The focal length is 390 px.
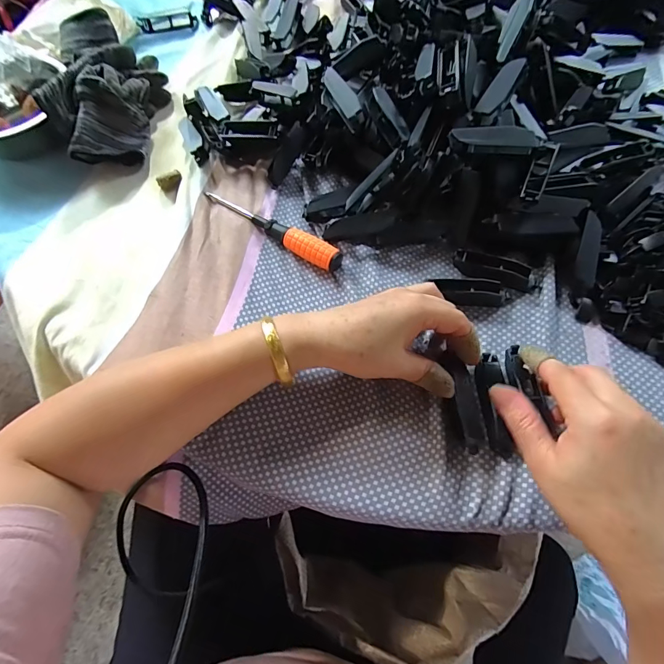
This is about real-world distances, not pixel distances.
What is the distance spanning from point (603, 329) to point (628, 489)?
164 millimetres

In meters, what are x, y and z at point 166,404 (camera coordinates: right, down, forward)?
(-0.106, 0.046, 0.245)

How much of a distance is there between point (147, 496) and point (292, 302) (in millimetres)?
212

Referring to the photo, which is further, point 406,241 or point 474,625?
point 474,625

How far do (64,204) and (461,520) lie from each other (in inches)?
18.47

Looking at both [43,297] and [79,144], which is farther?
[79,144]

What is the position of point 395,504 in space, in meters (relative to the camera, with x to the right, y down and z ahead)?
(0.044, 0.120, 0.268)

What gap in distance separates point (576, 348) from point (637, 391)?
0.171 ft

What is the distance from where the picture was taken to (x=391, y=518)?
0.267m

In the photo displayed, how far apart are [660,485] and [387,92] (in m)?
0.368

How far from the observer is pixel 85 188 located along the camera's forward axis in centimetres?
40.6

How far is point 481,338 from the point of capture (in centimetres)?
32.1

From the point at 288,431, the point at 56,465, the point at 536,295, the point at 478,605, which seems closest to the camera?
the point at 56,465

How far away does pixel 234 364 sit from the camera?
0.832 ft

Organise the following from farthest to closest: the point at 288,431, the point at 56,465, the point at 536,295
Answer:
1. the point at 536,295
2. the point at 288,431
3. the point at 56,465

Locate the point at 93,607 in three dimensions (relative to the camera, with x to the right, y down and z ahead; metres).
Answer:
(-0.303, 0.350, 0.490)

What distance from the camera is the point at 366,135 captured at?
0.365m

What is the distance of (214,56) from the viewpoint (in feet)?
1.629

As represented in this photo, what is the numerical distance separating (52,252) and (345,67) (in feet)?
1.108

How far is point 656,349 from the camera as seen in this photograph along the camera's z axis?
310 mm

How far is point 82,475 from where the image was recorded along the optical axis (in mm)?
246

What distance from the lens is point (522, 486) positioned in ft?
0.889

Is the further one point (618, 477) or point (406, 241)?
point (406, 241)
